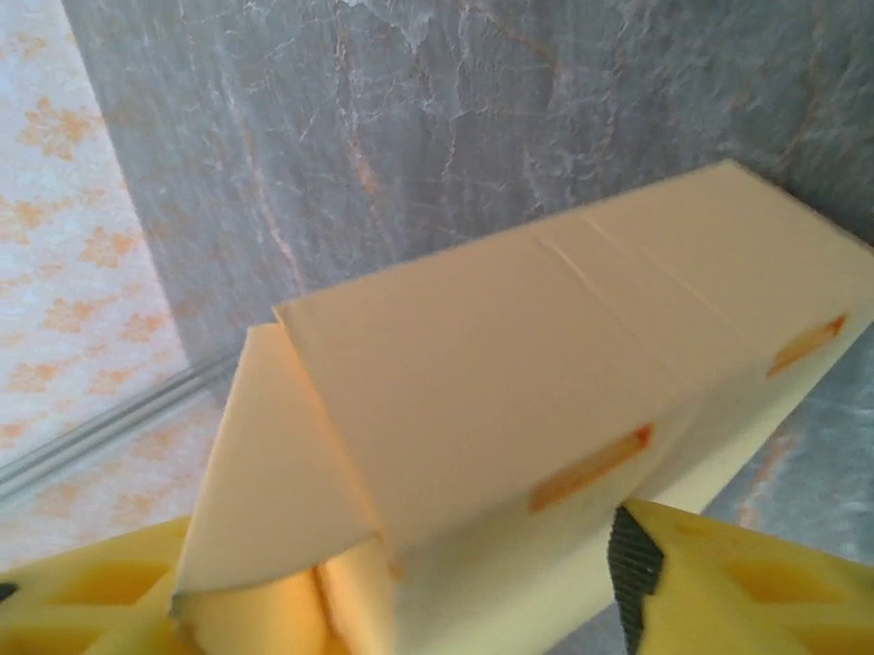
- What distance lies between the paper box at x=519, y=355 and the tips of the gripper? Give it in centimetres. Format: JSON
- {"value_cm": 3.4}
